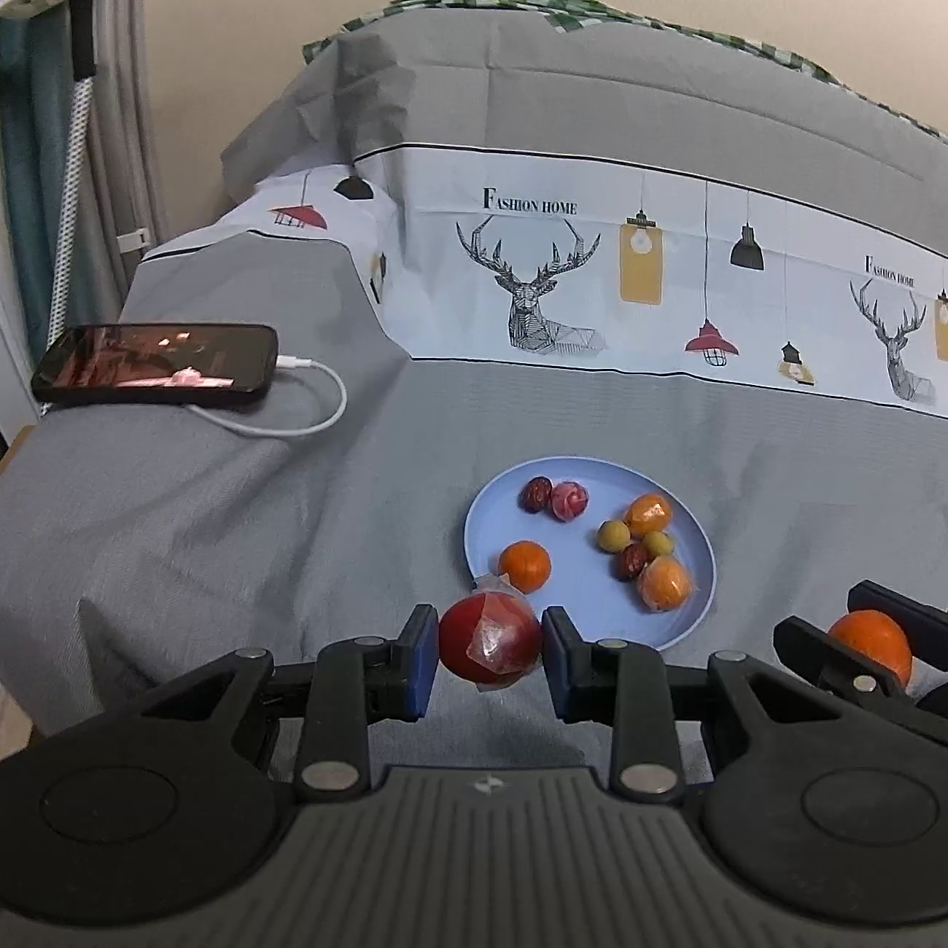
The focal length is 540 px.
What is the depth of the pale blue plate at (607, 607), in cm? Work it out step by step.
True size: about 20.6 cm
Opposite edges: (483, 488), (709, 607)
Size in pixels = sqrt((709 - 483)^2 + (607 - 488)^2) = 255 px
Depth = focal length * true size / size in pixels = 540 * 20.6 / 255 = 43.6 cm
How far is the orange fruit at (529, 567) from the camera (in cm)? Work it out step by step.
True size: about 3.8 cm
Opposite edges: (507, 547), (544, 582)
Size in pixels = sqrt((544 - 507)^2 + (582 - 547)^2) = 51 px
Depth = focal length * true size / size in pixels = 540 * 3.8 / 51 = 40.2 cm
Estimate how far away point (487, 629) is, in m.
0.140
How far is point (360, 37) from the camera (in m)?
0.551
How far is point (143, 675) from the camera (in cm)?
20.0
